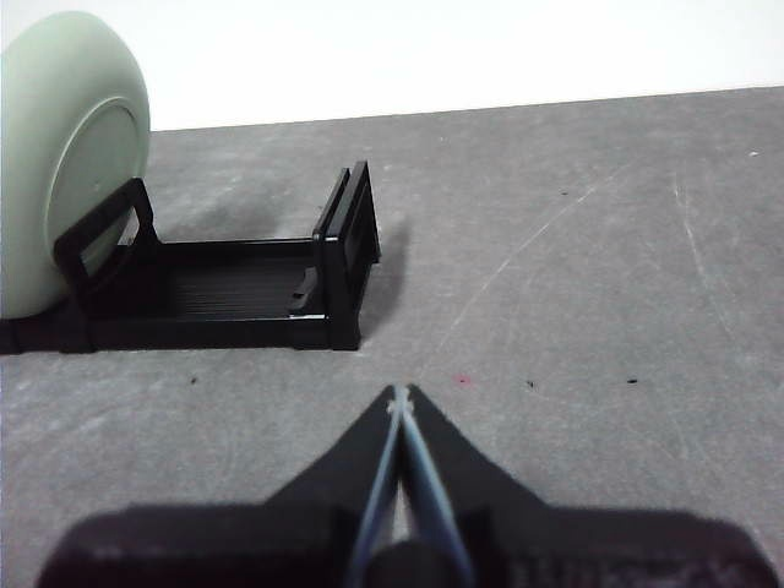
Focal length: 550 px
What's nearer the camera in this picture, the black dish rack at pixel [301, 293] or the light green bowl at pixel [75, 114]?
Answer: the light green bowl
